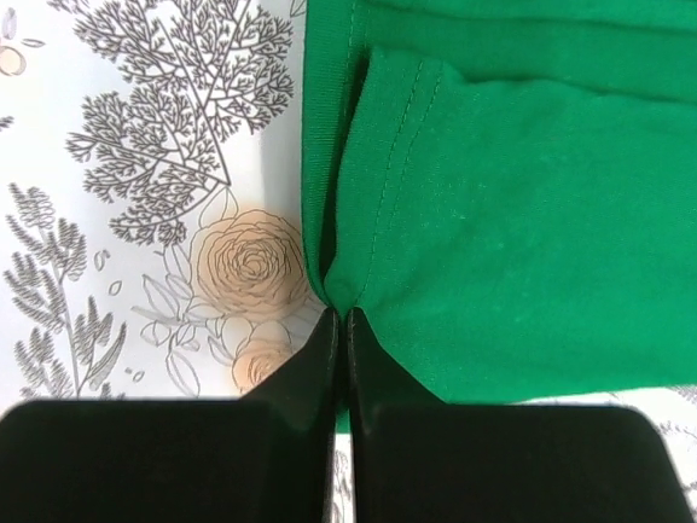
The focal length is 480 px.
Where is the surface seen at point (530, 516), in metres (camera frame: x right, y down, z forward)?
(0.011, 0.016, 0.029)

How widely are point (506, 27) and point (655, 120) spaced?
6.0 centimetres

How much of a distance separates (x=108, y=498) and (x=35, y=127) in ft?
0.465

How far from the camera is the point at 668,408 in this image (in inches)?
8.09

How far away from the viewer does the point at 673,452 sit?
8.47 inches

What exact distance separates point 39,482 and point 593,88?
171mm

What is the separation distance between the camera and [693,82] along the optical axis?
0.503 feet

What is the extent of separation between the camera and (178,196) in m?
0.149

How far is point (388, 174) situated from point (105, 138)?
0.086 metres

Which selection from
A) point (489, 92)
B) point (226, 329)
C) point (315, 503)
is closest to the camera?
point (315, 503)

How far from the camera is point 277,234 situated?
6.18 inches

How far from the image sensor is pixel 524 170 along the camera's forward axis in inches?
6.15

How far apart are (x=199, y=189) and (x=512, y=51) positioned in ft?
0.349

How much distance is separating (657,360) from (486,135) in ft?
0.387

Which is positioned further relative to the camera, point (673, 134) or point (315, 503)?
point (673, 134)

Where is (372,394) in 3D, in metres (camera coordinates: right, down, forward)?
(0.004, 0.023, 0.082)

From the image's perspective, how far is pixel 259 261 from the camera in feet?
0.523

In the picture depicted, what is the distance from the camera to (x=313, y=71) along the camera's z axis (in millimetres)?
138

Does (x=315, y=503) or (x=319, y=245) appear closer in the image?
(x=315, y=503)

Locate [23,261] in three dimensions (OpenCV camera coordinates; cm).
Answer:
(-10.4, 0.0, 15.0)

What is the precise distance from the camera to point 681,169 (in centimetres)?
16.2

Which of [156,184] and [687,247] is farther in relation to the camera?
[687,247]

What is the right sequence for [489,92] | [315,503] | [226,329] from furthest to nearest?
1. [226,329]
2. [489,92]
3. [315,503]
